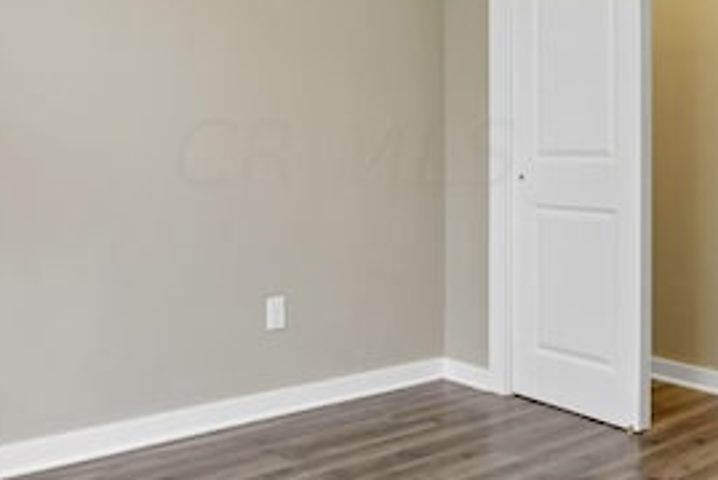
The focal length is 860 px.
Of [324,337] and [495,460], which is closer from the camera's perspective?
[495,460]

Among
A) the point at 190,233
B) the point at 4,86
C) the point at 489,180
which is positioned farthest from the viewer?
the point at 489,180

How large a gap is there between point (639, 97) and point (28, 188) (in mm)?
2128

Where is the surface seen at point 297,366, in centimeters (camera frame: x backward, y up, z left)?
(-348, -49, 25)

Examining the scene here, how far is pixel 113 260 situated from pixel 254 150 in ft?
2.23

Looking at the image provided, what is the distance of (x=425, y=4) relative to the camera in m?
3.76

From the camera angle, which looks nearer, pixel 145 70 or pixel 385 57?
pixel 145 70

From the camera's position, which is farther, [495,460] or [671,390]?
[671,390]

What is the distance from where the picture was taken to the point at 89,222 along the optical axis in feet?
9.40

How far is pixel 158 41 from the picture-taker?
2951mm

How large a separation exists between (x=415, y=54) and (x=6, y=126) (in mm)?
1794

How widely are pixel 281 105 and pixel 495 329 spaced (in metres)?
1.32

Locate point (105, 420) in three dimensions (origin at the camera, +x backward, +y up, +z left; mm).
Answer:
(-2976, -599, 862)

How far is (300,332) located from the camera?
11.4 ft

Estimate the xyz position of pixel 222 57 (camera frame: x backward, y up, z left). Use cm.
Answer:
(-312, 68, 51)

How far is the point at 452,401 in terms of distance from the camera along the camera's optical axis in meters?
3.63

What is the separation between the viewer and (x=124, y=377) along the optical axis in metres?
3.01

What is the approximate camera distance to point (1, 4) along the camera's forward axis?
2600mm

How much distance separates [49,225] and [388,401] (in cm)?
157

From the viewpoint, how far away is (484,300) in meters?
3.77

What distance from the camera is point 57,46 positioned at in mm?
2728

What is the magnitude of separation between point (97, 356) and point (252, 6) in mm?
1382

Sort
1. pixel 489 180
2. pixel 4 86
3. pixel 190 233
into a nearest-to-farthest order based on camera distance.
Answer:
pixel 4 86
pixel 190 233
pixel 489 180
